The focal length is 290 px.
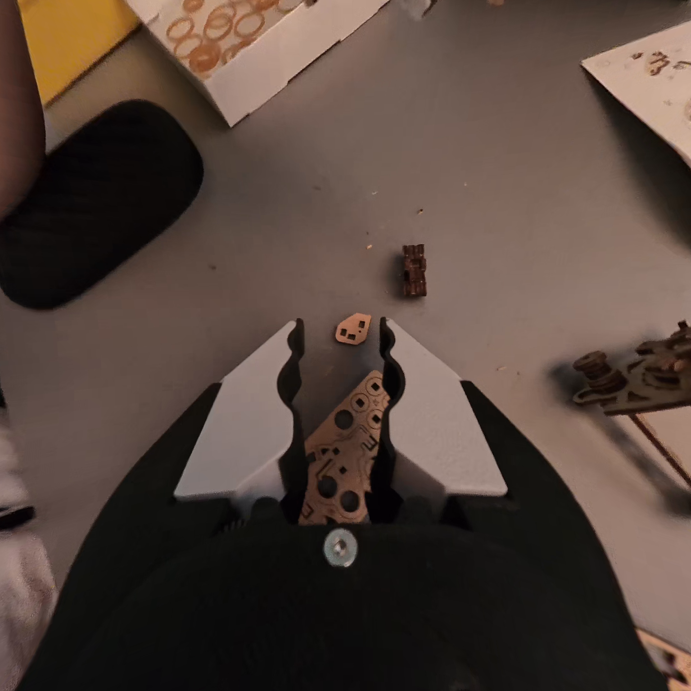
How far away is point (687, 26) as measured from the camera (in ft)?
0.568

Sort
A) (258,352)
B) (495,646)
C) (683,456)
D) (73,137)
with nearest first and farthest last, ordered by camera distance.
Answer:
(495,646)
(258,352)
(683,456)
(73,137)

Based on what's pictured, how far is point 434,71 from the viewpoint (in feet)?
0.672

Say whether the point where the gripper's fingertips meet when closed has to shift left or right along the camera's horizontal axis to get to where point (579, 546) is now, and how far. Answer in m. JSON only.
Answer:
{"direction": "right", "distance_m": 0.045}

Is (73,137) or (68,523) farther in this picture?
(73,137)

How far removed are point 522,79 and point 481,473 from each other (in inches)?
9.92

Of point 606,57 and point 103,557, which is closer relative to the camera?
point 103,557

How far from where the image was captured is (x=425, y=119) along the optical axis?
0.197 metres

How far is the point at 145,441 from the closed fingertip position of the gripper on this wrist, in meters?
0.149

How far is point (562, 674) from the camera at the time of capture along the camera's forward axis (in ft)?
0.124

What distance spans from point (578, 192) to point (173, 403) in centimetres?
27.5

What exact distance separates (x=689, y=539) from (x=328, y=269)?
8.42 inches

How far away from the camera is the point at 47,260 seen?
21.3cm

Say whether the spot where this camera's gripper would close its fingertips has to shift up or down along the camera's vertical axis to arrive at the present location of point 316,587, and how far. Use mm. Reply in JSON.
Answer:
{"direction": "down", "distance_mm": 51}

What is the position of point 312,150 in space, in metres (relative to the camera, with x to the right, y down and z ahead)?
(-0.024, -0.142, 0.211)

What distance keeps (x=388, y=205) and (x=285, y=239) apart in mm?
72

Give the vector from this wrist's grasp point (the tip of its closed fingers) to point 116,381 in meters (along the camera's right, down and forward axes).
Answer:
(-0.156, 0.038, 0.046)

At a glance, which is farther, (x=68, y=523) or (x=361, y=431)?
(x=68, y=523)

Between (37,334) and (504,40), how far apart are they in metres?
0.401

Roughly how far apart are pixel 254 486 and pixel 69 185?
0.966 feet

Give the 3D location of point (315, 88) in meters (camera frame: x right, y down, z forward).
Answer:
(-0.023, -0.198, 0.223)

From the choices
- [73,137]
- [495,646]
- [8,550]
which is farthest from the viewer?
[73,137]

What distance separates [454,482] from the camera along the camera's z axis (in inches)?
2.53

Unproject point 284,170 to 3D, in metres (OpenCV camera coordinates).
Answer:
(-0.045, -0.128, 0.212)

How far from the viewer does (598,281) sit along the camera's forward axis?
6.02 inches

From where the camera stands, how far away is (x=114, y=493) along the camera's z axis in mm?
63

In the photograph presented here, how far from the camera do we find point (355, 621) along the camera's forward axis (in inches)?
1.66
